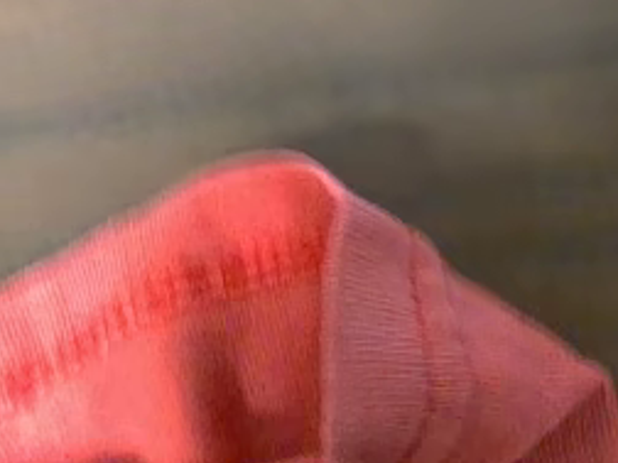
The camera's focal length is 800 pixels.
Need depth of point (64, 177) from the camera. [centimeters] Somewhere near 12.7 centimeters.
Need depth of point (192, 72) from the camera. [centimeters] Somewhere near 12.6 centimeters.
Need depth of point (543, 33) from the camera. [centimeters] Somewhere near 11.4 centimeters.
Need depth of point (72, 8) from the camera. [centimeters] Somewhere near 13.3 centimeters.
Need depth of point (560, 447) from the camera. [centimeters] Somewhere near 10.0 centimeters.
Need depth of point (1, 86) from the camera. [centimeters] Somewhere near 13.3 centimeters.
